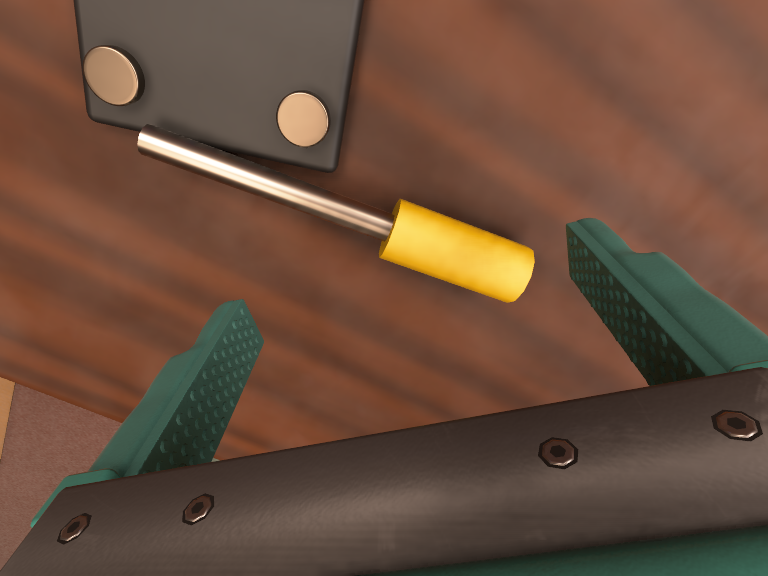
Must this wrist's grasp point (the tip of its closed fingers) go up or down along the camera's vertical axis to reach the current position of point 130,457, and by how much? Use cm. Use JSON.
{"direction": "down", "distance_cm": 3.7}

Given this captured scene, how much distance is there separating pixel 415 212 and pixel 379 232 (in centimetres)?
1.7

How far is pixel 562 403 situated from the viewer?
0.06 metres

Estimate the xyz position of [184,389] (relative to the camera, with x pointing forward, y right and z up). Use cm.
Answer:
(11.5, -5.2, -2.7)

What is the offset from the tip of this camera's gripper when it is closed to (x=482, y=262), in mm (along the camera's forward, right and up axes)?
(24, 33, 10)

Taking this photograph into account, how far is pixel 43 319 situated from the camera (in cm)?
23.0

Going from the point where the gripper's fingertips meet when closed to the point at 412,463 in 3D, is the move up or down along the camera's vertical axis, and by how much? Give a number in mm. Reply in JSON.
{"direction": "down", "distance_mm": 24}

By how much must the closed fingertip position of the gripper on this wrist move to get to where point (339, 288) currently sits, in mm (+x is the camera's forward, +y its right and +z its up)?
(62, -28, 0)

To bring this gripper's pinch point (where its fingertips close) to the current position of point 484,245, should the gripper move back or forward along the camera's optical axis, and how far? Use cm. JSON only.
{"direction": "forward", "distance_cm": 2.5}

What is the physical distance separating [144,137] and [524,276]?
6.12 inches

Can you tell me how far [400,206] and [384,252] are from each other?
0.063 feet

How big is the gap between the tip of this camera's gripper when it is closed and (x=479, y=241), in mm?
45

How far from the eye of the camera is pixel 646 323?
9.5cm

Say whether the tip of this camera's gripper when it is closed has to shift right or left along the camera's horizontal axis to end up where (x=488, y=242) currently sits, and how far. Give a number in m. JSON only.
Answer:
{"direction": "right", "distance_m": 0.036}

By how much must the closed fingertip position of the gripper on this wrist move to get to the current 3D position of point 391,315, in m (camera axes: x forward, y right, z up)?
(0.068, -0.003, -0.014)

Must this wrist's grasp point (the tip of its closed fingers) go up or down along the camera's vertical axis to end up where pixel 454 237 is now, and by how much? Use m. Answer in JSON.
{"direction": "up", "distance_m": 0.020}

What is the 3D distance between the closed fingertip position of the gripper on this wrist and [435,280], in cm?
6.1

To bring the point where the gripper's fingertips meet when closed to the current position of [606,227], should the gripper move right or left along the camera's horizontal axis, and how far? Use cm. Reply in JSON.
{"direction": "right", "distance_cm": 5.9}

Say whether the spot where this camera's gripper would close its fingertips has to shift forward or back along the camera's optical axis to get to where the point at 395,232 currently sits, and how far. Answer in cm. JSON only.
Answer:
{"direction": "forward", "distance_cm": 1.9}

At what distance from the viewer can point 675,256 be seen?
200 mm
